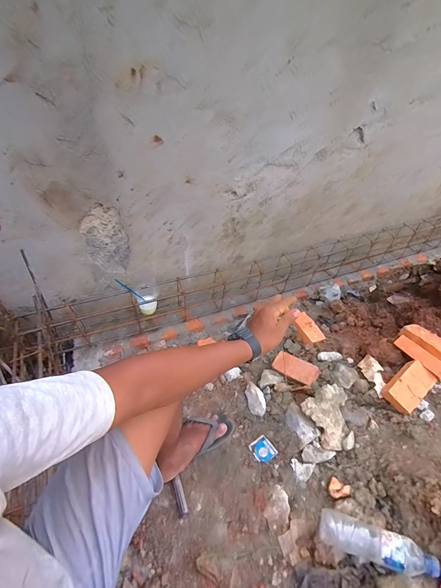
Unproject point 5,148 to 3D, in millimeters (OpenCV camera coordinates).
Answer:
(-560, -379, 759)

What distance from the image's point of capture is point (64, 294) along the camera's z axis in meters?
1.102

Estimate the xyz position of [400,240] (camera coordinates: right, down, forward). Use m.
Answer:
(1.171, -0.346, 1.892)

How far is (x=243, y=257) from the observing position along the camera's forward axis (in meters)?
1.366

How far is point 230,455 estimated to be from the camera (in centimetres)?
88.4

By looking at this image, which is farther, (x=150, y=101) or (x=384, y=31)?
(x=384, y=31)

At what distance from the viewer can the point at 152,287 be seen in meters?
1.181

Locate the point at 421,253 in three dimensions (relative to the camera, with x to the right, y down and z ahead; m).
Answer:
(1.337, -0.270, 1.937)

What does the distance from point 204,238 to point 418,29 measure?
1033 mm

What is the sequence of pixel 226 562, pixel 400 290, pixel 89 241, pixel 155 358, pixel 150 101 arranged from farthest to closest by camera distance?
pixel 400 290
pixel 89 241
pixel 150 101
pixel 226 562
pixel 155 358

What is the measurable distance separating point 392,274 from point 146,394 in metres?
1.790

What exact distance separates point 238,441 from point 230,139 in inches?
38.34

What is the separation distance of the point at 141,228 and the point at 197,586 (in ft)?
3.347

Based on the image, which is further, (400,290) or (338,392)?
(400,290)

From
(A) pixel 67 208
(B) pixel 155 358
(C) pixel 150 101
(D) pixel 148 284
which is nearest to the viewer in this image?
(B) pixel 155 358

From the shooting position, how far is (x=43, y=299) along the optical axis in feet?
3.545

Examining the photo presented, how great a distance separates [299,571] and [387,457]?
0.346 meters

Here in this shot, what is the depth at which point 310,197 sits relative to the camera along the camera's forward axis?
1.296 meters

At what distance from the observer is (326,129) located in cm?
110.3

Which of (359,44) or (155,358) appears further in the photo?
(359,44)

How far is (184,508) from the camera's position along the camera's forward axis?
2.577 ft

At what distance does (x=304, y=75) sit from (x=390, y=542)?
1.262 m

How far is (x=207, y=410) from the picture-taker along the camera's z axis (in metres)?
1.019
